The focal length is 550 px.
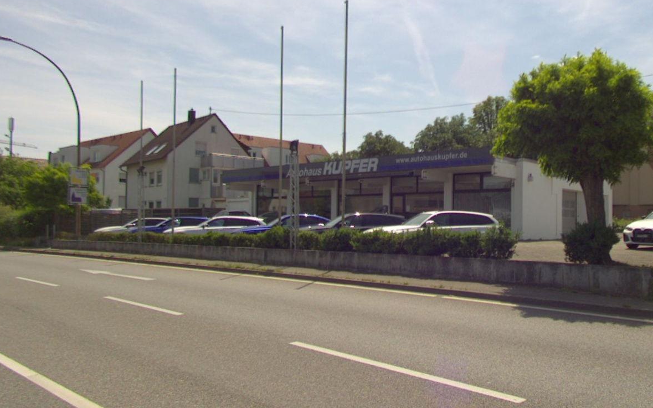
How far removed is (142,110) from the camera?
25300 millimetres

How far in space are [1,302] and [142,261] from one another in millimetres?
8882

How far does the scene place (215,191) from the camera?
53.1 metres

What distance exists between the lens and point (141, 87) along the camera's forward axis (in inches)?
997

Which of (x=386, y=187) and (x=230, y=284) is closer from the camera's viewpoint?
(x=230, y=284)

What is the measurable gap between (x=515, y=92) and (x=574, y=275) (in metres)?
3.63

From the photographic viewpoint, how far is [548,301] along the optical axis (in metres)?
8.24

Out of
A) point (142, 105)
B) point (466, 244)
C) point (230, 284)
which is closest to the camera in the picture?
point (466, 244)

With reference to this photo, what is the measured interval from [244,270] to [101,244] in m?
13.2

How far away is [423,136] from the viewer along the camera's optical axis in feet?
180

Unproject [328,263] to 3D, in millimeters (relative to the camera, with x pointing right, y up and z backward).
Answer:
(92, -1499, -14516)

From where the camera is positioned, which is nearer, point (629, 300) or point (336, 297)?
point (629, 300)

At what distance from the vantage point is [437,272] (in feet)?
38.3

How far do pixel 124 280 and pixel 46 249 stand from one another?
18.9 metres

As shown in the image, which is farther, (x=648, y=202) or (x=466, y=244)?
(x=648, y=202)

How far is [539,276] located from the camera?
980cm

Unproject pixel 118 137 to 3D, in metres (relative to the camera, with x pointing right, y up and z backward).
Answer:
(-28.55, 9.05, -81.83)

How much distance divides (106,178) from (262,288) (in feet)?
215

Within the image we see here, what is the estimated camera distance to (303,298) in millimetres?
10099

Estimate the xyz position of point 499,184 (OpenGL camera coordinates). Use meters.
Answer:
(8.06, 0.90, -24.93)

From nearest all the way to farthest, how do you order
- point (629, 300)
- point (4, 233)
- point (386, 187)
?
1. point (629, 300)
2. point (386, 187)
3. point (4, 233)

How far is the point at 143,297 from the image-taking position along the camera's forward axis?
432 inches

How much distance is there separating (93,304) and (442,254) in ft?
22.5
